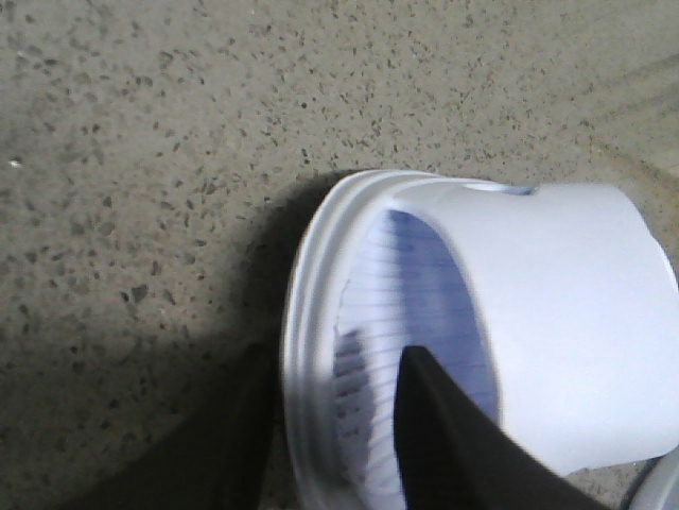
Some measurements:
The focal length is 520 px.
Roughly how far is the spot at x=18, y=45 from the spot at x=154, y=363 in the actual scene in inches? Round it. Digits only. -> 3
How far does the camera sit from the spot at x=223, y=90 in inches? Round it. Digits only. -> 6
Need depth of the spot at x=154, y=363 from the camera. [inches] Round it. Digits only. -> 5
